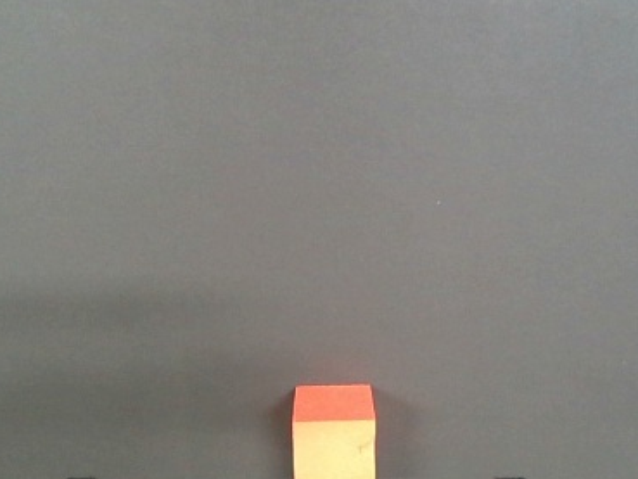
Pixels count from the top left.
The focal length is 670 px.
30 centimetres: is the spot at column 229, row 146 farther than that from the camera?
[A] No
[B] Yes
B
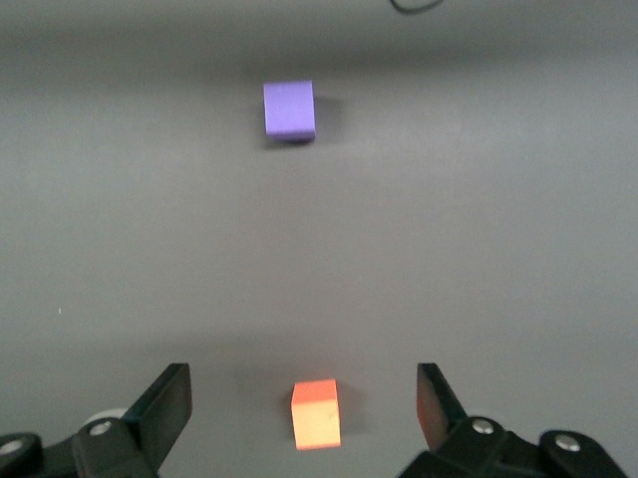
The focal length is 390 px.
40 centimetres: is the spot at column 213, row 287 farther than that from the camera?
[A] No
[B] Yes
B
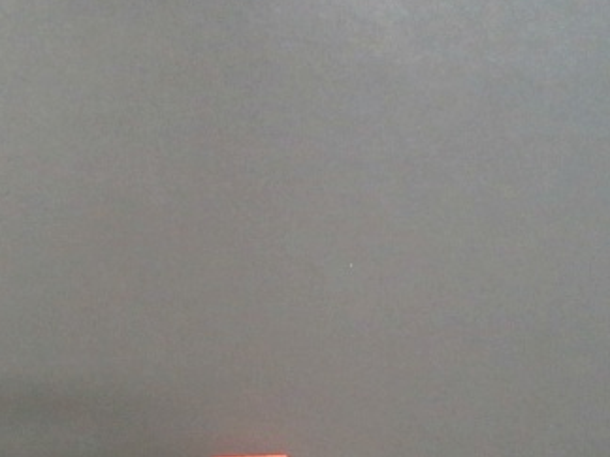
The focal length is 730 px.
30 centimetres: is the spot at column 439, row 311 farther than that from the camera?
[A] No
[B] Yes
B
